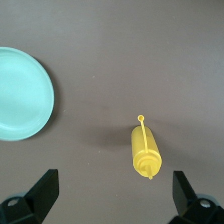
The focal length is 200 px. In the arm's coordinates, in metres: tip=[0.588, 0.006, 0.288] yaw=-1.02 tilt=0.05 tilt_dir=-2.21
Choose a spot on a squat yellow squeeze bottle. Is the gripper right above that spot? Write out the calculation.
Squat yellow squeeze bottle: pixel (145, 153)
Spot straight below the gripper: (122, 110)
Gap right in the picture ≈ 0.040 m
Gap up in the picture ≈ -0.046 m
Picture right, in the arm's axes = (cos(yaw), sin(yaw)) = (cos(-1.02), sin(-1.02)) = (0.523, -0.852)
Picture up, in the arm's axes = (-sin(yaw), cos(yaw)) = (0.852, 0.523)
Move = gap right · picture right + gap up · picture up = 0.040 · (0.523, -0.852) + (-0.046) · (0.852, 0.523) = (-0.018, -0.058) m
Goal = tip + move = (0.588, 0.006) + (-0.018, -0.058) = (0.570, -0.052) m
Length of the move = √((-0.018)² + (-0.058)²) = 0.061 m
Lined up (within 0.02 m)? 0.061 ≥ 0.02, so no
